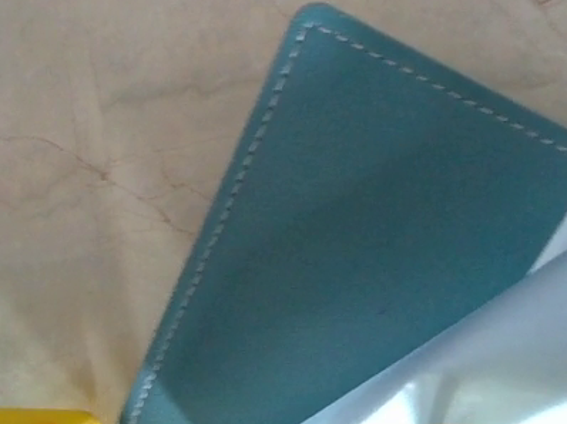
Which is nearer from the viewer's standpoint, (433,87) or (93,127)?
(433,87)

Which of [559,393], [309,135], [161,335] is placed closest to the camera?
[559,393]

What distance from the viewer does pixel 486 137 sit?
108mm

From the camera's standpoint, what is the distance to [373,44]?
119 millimetres

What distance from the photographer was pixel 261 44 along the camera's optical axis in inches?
5.10

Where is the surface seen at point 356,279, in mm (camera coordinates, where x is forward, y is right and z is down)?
(119, 16, 15)

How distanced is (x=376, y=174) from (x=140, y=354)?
0.082 meters

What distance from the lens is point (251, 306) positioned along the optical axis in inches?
5.18

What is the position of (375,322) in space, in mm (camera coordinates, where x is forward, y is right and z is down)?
(117, 19, 23)

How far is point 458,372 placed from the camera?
107 mm

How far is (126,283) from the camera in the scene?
5.90 inches

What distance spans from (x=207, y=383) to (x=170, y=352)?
1.4 cm

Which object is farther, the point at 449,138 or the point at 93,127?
the point at 93,127

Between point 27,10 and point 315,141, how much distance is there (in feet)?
0.304

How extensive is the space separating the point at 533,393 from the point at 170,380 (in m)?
0.088

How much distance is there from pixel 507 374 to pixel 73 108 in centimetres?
12.5

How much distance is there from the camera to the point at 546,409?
4.01 inches

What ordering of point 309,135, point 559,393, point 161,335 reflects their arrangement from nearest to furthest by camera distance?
1. point 559,393
2. point 309,135
3. point 161,335

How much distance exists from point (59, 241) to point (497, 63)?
121mm

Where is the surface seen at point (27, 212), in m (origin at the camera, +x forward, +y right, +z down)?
(0.162, -0.074, 0.000)

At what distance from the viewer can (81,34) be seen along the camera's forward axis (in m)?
0.149

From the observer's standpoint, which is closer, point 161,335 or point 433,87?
point 433,87

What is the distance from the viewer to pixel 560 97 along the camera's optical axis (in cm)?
10.7
